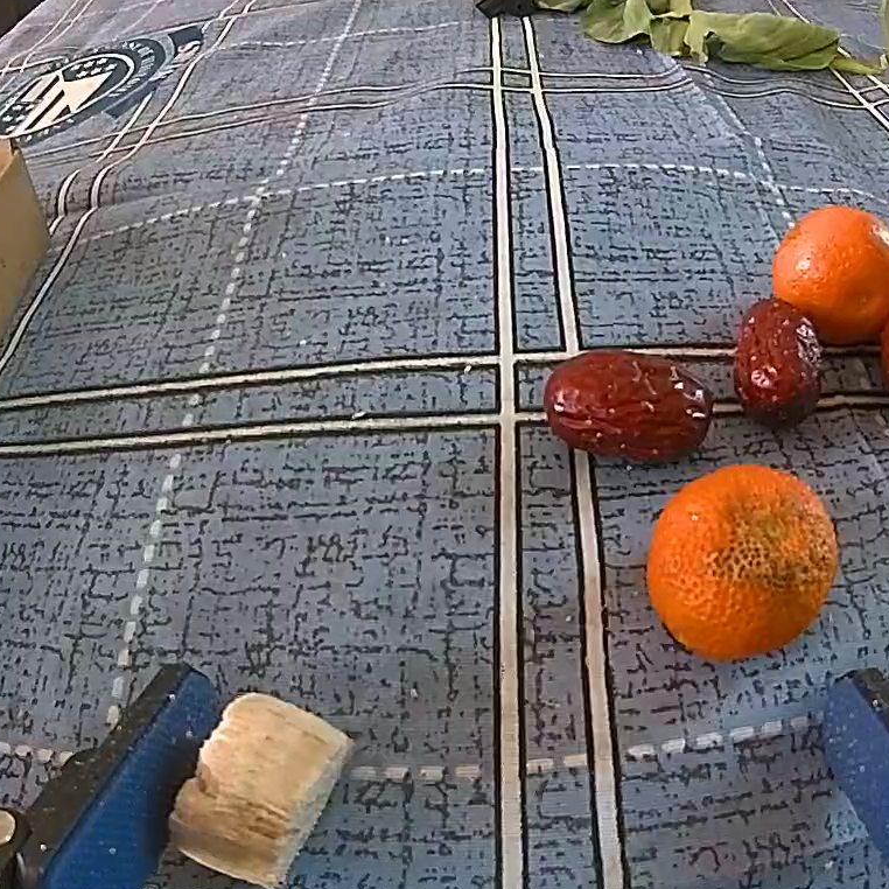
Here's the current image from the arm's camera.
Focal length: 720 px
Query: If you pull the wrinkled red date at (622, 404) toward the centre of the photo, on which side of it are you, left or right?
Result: left
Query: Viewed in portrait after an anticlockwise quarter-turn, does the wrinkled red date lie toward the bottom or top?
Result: top
